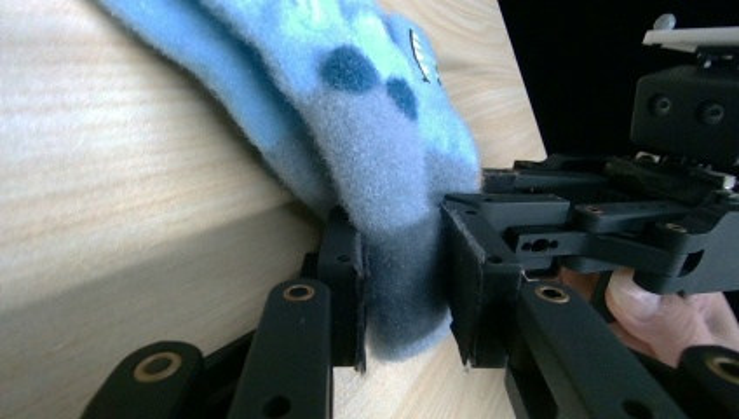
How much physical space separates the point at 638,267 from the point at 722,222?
28mm

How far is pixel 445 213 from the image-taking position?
0.321 feet

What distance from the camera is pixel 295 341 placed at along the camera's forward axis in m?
0.048

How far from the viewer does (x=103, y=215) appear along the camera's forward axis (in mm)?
70

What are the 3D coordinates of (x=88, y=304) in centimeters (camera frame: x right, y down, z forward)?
(-4.9, 1.6, 6.5)

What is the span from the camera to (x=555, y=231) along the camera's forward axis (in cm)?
11.6

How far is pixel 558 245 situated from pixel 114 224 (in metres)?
0.117

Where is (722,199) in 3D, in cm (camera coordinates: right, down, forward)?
(12.1, -0.3, 12.8)

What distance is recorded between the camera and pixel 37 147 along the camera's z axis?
0.211 ft

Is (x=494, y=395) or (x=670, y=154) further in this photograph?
(x=494, y=395)

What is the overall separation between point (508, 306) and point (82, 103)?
86 mm

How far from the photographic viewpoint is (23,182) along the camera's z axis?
0.062m

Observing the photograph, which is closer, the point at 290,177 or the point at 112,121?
the point at 112,121

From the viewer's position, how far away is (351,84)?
93 mm

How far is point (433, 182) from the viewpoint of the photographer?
10.8 cm

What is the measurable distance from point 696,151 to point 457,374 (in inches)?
5.03

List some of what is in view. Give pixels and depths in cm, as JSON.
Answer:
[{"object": "sock", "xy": [366, 114], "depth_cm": 9.5}]

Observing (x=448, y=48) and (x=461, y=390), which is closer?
(x=461, y=390)
